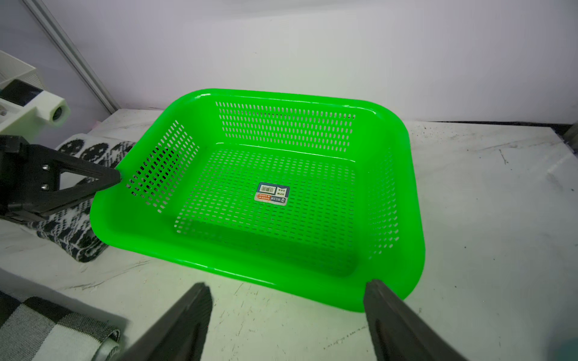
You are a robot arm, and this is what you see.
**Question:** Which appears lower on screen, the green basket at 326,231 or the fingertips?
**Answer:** the fingertips

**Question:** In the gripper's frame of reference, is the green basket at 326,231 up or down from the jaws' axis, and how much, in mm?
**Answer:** 114 millimetres down

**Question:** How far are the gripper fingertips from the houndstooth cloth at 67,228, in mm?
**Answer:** 419 millimetres

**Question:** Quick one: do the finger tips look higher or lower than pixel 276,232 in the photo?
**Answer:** lower

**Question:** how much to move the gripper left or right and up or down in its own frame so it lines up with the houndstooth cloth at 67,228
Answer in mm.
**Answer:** 352 millimetres left; 125 millimetres down

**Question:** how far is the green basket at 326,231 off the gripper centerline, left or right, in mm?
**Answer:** 59 millimetres right

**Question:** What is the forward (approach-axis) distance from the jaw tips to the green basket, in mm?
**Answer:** 176 millimetres

